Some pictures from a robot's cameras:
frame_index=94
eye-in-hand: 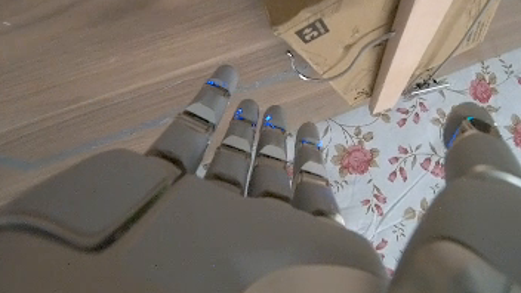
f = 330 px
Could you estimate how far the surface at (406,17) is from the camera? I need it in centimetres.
18.7 cm
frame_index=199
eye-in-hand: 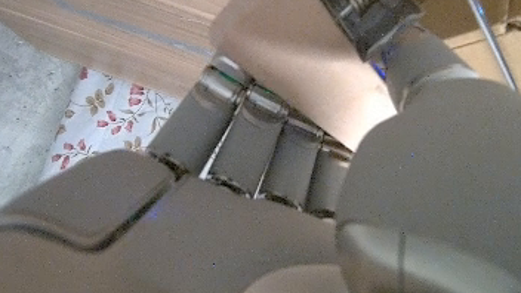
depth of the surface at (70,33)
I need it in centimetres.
53.8 cm
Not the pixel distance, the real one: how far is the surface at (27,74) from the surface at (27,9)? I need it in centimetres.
24.6 cm
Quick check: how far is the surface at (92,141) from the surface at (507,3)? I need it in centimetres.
73.4 cm
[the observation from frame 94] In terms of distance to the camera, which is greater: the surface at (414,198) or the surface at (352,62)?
the surface at (414,198)
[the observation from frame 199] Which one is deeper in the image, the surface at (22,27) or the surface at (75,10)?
the surface at (22,27)
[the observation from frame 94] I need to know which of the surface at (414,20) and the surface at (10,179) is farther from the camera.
the surface at (10,179)
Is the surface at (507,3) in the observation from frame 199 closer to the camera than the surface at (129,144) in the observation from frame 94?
yes
